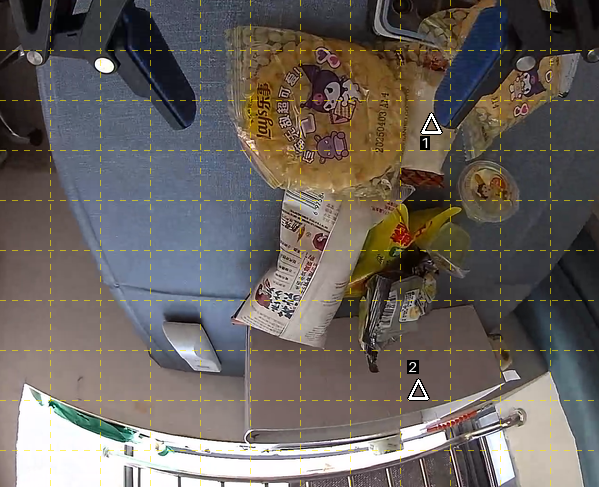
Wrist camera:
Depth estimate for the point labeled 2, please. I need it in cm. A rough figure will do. 25 centimetres.
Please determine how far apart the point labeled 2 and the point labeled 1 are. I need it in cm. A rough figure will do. 25 centimetres.
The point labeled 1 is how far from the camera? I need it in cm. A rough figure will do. 13 centimetres.
